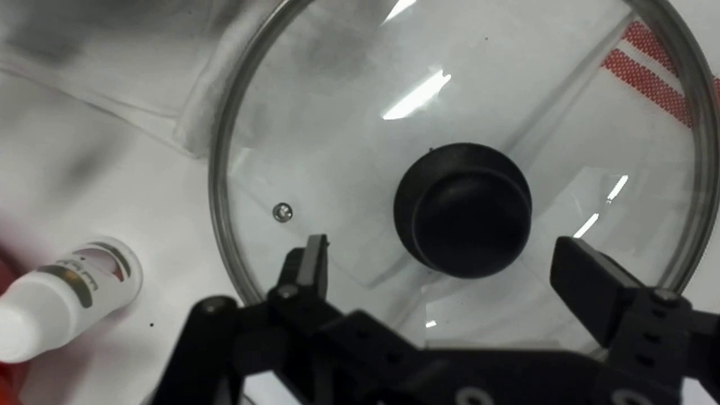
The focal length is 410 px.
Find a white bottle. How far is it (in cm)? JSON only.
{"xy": [66, 294], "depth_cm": 19.6}
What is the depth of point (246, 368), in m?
0.11
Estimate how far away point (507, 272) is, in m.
0.23
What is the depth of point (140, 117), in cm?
22.2
